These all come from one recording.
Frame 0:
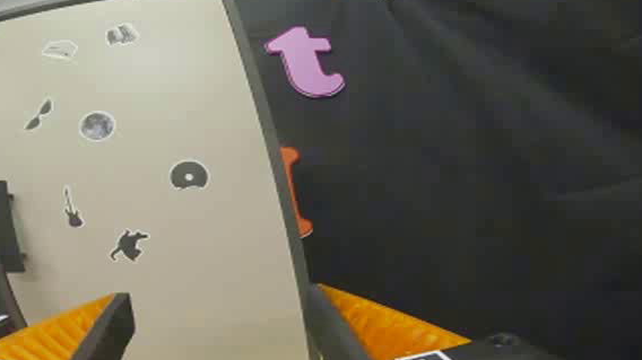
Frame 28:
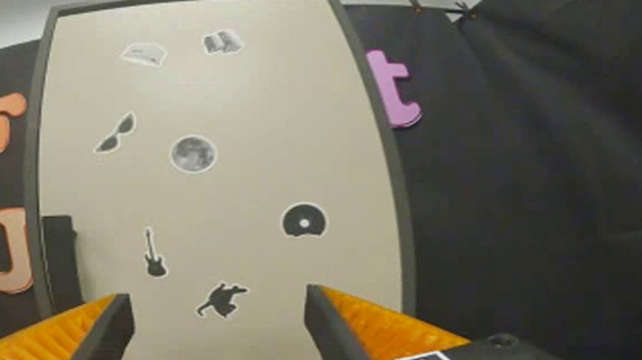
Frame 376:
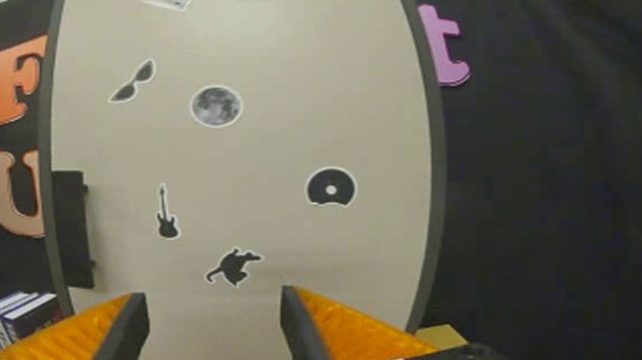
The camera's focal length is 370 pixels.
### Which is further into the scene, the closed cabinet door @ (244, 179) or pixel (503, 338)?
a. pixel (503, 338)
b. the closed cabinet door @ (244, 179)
a

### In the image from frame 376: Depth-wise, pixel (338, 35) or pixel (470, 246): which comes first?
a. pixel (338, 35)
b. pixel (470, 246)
a

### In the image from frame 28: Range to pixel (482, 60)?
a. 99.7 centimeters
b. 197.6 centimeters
a

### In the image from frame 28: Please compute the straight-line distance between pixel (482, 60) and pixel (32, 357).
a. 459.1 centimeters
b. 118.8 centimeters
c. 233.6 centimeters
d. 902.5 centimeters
b

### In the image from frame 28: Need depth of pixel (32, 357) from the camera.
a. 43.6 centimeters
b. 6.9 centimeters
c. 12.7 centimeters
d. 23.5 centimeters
b

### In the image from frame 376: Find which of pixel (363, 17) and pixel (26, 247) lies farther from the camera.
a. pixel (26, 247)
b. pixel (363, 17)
a

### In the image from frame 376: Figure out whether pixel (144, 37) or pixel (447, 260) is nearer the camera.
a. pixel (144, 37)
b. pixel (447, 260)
a

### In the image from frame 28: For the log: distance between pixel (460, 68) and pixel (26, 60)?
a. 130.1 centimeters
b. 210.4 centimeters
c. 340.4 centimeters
a

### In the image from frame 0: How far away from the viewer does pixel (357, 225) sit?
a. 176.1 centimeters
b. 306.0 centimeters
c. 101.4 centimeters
c

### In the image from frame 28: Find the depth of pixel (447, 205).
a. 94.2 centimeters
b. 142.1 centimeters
a

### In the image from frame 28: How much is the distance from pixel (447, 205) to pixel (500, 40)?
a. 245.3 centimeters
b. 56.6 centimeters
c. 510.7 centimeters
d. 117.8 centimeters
b

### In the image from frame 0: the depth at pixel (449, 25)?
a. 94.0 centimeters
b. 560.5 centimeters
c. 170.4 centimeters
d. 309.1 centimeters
a

